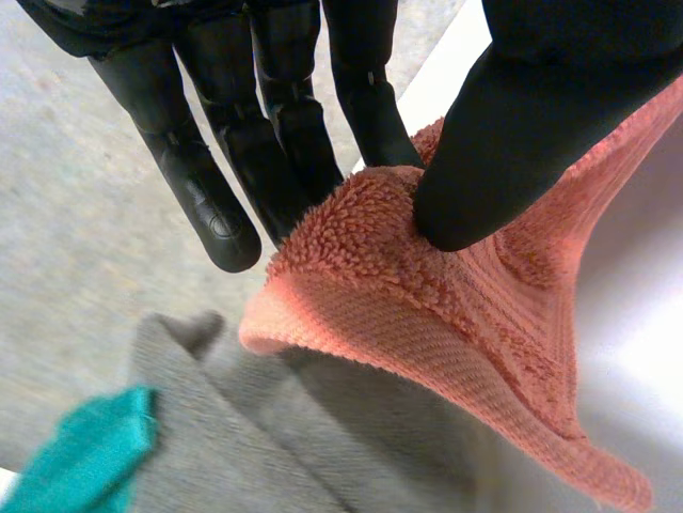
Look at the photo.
the surface at (175, 279) z-depth ... 649 millimeters
the surface at (197, 264) range from camera ... 661 millimeters
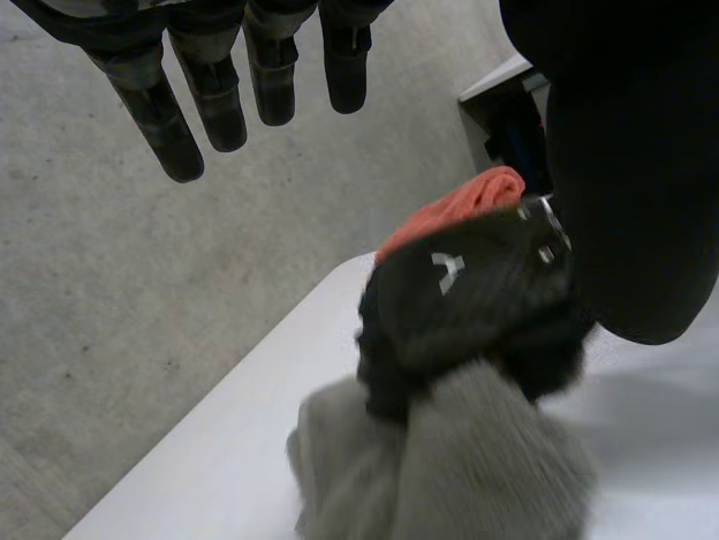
the surface at (370, 152) z-depth ... 1195 millimeters
the surface at (434, 162) range from camera ... 1454 millimeters
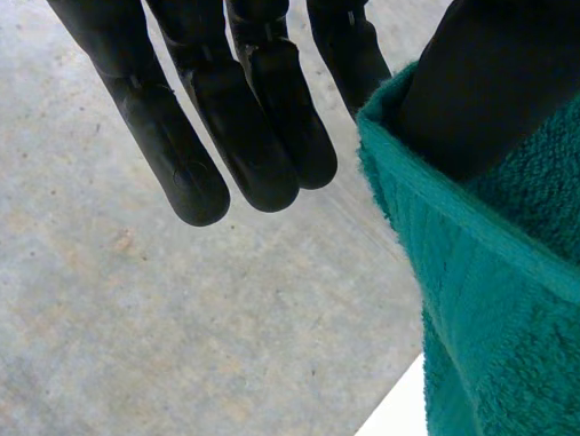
the surface at (142, 394) z-depth ... 601 millimeters
the surface at (168, 250) range from camera ... 617 millimeters
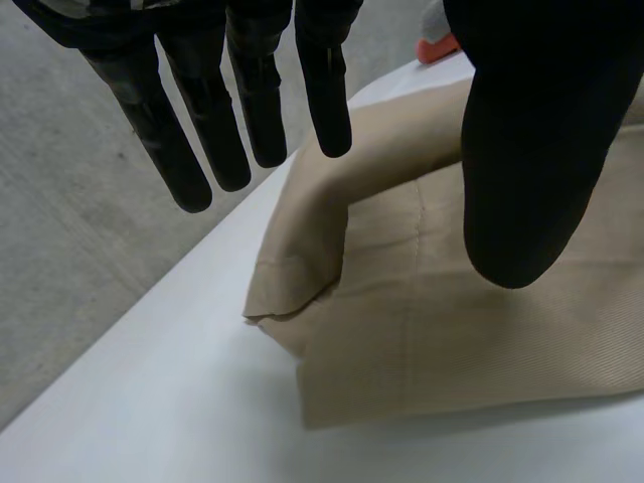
the surface at (228, 427) z-depth ... 194 millimeters
the surface at (2, 392) range from camera ... 401 millimeters
